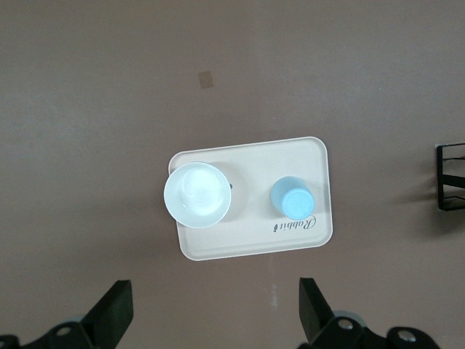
From the camera's view, to sweep the light blue cup away from the gripper, do you sweep to the right? yes
In the camera image, which side of the light blue cup, right or left, is the one nearer the gripper? left
